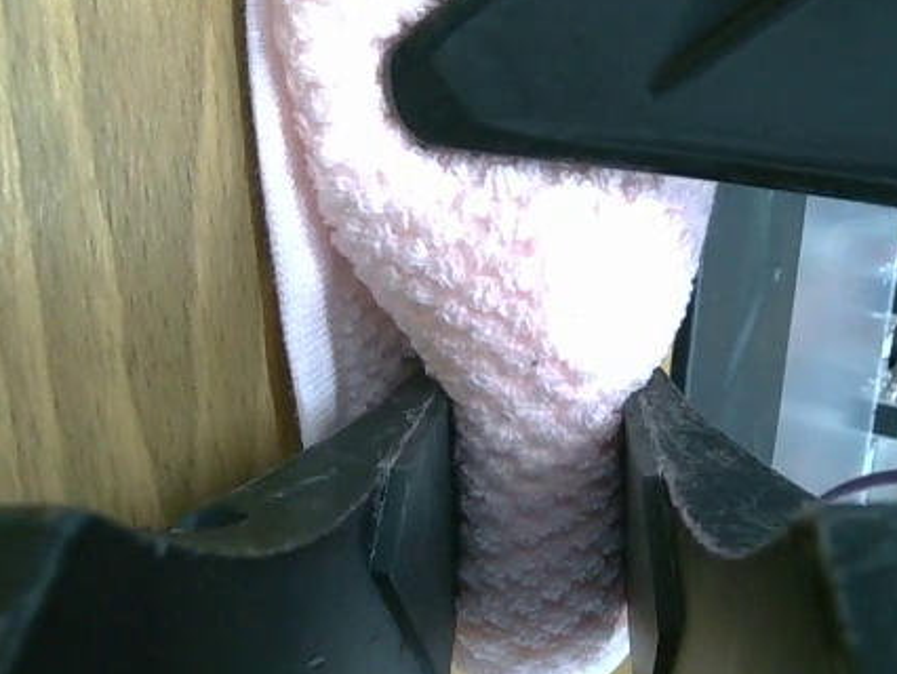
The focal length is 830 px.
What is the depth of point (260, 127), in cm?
10.6
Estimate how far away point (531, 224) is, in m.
0.108
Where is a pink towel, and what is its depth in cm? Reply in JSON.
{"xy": [506, 279], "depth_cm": 10.8}
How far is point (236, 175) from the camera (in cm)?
10.7
